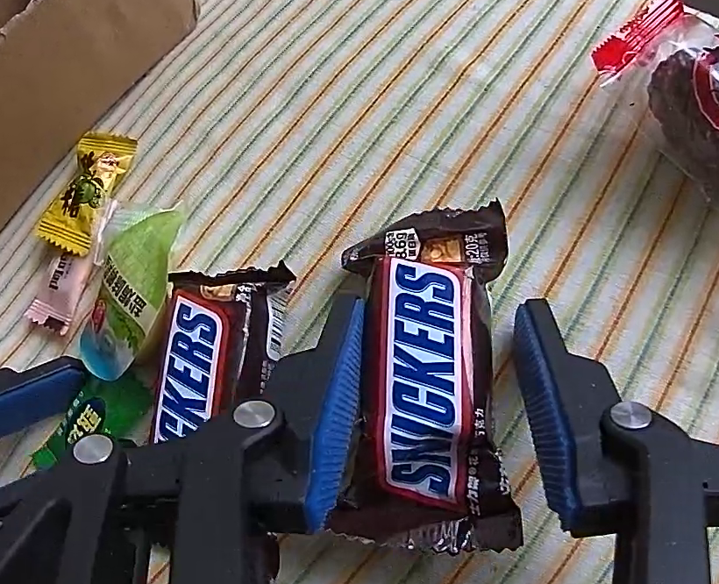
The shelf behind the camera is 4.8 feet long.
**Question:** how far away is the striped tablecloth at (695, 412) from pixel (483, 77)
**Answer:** 116 mm.

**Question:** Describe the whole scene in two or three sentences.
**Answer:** A striped cloth covers the surface, with Snickers bars in the lower middle and small yellow, pink and green wrapped items on the left. Black gripper jaws with blue ribbed pads reach in from the bottom, with one bar between them. Part of a brown cardboard box is at the top left, and a clear packet with a red end and dark contents is at the top right.

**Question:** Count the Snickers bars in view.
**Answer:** Two Snickers bars.

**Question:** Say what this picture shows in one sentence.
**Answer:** Black and blue gripper jaws are positioned around a Snickers bar on a striped cloth, with other wrapped treats nearby.

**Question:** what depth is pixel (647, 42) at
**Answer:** 120 mm.

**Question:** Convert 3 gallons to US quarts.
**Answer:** 3 US gallons is 12 US quarts.

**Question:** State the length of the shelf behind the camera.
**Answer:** The shelf is 4.8 feet long.

